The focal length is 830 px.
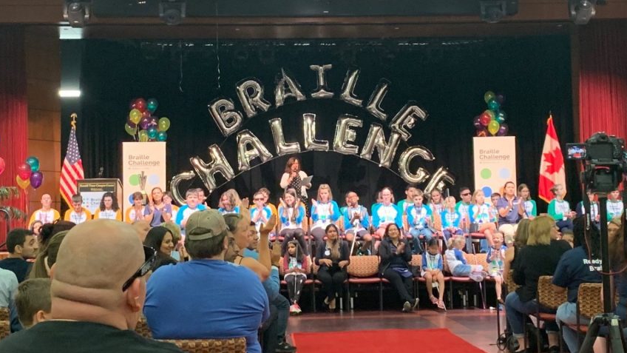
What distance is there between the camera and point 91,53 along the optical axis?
14.1 m

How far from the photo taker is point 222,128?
14.4 m

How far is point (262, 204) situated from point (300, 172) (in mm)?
1407

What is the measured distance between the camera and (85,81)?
14.0 metres

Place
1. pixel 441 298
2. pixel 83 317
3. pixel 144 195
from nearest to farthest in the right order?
pixel 83 317, pixel 441 298, pixel 144 195

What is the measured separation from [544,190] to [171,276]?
36.2 feet

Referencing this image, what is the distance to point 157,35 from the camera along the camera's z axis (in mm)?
13681

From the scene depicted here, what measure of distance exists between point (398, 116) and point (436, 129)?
754 mm

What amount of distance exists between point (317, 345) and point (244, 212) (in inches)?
105

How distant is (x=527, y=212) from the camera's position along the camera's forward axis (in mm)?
12149

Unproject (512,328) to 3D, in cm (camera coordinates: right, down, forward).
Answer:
(162, 124, 668)

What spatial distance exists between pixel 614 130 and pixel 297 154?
5.42m

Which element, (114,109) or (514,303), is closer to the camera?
(514,303)

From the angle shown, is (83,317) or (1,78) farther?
(1,78)

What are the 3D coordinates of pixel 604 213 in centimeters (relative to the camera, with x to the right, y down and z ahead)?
(128, 16, 360)

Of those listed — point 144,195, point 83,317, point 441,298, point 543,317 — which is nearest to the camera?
point 83,317

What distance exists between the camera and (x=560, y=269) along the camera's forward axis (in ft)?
18.1

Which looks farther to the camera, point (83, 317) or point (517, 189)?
point (517, 189)

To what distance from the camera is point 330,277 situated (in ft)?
34.5

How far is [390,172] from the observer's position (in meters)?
14.9

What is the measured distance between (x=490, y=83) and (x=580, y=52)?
6.54 feet

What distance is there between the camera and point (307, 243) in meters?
11.0

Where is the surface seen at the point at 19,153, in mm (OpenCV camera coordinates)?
(-4426, -345, 12609)
